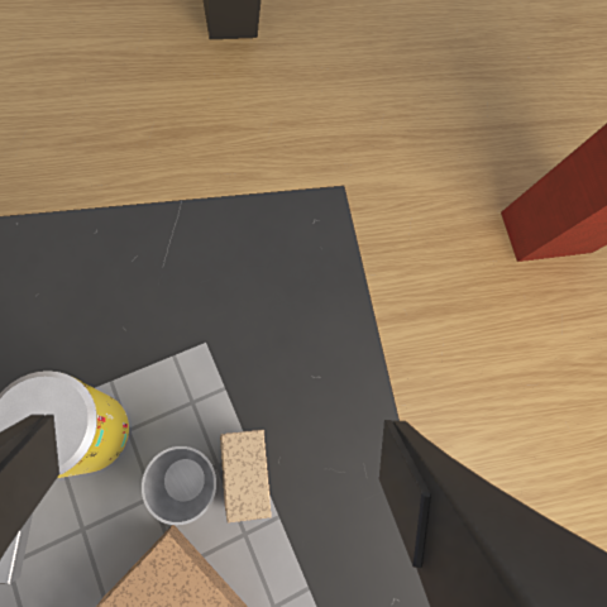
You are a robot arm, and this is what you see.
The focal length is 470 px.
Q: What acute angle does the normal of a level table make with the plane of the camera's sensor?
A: 70°
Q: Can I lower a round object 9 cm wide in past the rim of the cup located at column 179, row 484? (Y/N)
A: N
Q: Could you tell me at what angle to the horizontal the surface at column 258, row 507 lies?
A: 0°
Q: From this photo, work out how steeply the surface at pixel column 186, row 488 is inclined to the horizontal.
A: 0°
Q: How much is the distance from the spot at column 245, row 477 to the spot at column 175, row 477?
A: 11 cm
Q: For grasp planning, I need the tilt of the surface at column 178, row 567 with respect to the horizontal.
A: 0°
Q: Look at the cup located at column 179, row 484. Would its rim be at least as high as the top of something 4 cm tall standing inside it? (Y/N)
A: Y
